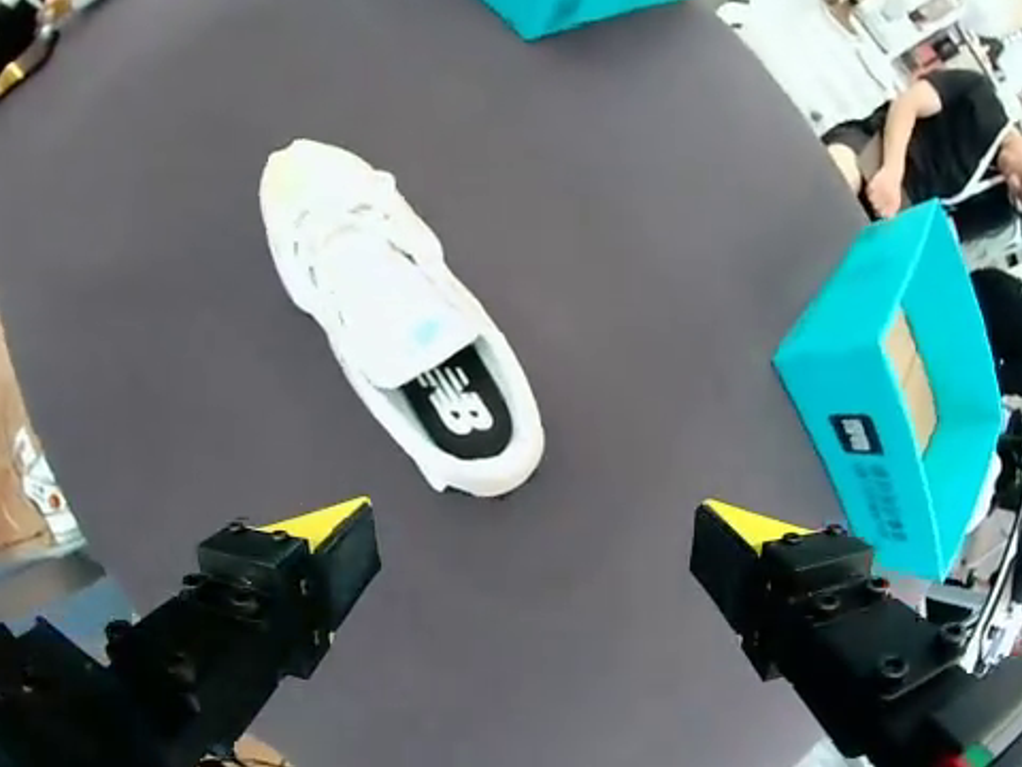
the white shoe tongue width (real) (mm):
62
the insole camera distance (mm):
296
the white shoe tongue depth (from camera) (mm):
237
